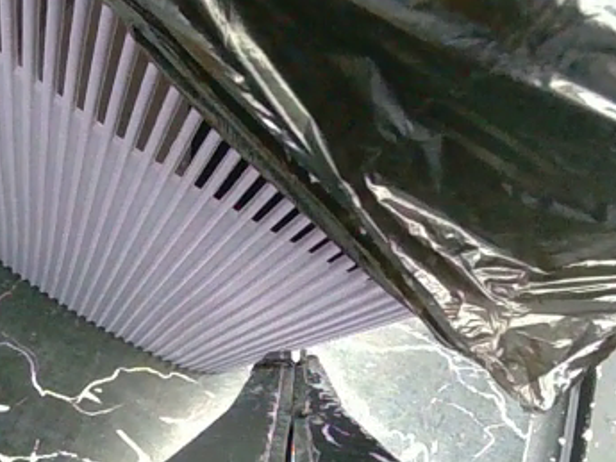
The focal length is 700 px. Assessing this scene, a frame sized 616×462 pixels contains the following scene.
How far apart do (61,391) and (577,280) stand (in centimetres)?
26.6

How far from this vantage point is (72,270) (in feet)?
0.931

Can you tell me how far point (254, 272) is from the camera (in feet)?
0.664

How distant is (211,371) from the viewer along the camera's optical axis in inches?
13.84

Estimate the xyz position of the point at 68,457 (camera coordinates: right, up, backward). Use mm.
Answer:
(-112, -106, -317)

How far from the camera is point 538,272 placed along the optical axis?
0.425ft

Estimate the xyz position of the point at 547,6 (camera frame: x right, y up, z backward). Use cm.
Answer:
(2.8, 2.6, -8.3)

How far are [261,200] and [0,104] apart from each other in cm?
8.0

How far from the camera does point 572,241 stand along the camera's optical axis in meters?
0.121

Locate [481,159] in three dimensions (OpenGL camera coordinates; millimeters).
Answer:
(27, 11, -108)

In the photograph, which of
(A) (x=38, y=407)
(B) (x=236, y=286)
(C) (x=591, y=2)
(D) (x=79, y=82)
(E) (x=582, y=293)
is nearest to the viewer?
(C) (x=591, y=2)

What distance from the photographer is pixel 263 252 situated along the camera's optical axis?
19.0 cm

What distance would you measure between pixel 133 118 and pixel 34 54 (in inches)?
0.99

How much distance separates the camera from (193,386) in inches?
13.90

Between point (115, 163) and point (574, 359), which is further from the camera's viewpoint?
point (115, 163)

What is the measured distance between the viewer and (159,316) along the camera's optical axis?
282 millimetres

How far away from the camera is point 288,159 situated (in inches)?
4.44

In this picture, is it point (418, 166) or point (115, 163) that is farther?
point (115, 163)

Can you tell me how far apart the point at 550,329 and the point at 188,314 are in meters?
0.158

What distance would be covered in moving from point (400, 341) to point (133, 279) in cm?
20.2

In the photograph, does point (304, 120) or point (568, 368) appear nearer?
point (304, 120)

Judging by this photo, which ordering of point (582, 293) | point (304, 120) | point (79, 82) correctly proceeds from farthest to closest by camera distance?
1. point (79, 82)
2. point (582, 293)
3. point (304, 120)

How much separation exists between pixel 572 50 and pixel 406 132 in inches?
1.17
